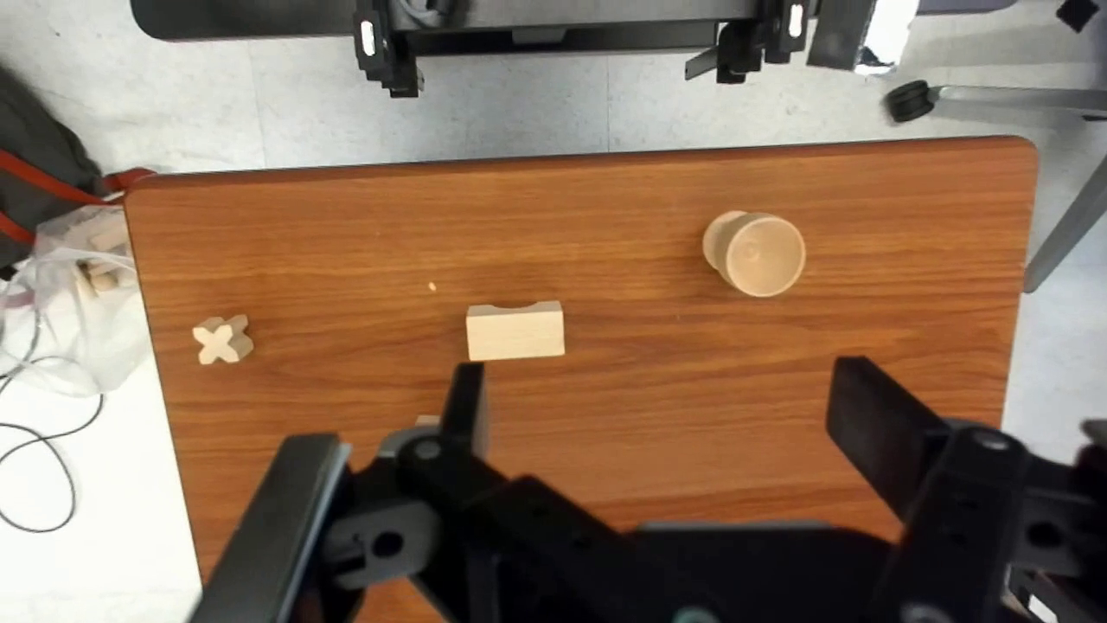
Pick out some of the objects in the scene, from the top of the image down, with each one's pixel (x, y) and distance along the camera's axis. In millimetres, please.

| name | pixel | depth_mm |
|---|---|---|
| wooden block | [105, 240] | 906 |
| wooden cup | [761, 255] | 356 |
| wooden block | [103, 282] | 1083 |
| clear plastic bag | [73, 322] | 1036 |
| wooden block | [537, 330] | 389 |
| wooden cross-shaped block | [220, 338] | 390 |

